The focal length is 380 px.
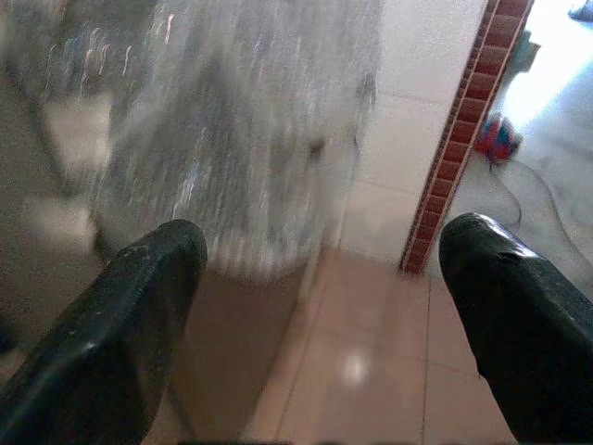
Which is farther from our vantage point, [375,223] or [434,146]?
[375,223]

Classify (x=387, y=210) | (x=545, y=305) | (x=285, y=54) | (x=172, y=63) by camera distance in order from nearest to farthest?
(x=545, y=305) < (x=172, y=63) < (x=285, y=54) < (x=387, y=210)

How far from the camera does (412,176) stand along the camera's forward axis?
0.911m

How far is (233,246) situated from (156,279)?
0.216m

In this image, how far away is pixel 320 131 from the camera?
0.292m

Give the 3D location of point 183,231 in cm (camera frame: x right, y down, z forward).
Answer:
(-2.7, 0.2, 9.2)

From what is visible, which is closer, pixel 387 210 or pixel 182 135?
pixel 182 135

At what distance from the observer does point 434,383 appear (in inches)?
33.79

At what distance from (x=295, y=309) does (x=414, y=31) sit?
2.241 ft

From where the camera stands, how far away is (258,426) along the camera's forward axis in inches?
31.12

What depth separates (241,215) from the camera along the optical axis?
0.277 meters

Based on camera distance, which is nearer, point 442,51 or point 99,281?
point 99,281

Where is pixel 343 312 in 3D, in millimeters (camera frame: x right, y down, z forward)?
(117, 234, 979)

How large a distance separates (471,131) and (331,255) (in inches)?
20.43

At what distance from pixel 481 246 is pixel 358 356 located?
2.885 feet

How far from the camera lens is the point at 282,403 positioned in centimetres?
82.3

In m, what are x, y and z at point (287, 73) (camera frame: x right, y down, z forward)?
(-0.006, -0.094, 0.240)

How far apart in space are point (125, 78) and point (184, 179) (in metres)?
0.067

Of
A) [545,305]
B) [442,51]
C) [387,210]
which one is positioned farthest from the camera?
[387,210]

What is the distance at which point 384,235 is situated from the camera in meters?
1.050

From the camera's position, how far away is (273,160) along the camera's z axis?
0.278 meters

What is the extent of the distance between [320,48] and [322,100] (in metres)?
0.036

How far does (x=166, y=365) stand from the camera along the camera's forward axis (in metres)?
0.078
